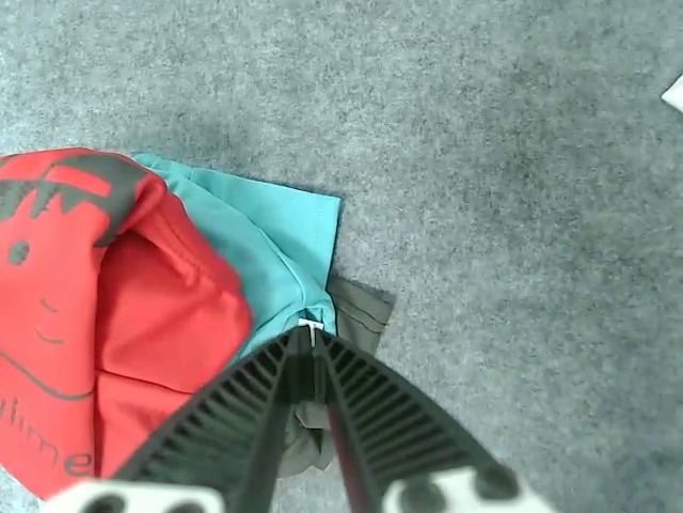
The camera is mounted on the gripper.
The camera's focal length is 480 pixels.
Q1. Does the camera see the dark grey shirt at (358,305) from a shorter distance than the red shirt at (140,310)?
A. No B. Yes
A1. A. No

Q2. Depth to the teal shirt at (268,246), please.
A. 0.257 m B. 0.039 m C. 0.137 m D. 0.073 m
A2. A. 0.257 m

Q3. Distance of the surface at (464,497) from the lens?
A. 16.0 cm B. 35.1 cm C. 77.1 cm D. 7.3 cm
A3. D. 7.3 cm

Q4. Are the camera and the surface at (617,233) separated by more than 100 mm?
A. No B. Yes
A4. B. Yes

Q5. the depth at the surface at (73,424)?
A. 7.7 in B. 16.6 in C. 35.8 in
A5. A. 7.7 in

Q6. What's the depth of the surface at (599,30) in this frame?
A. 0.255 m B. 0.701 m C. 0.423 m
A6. A. 0.255 m

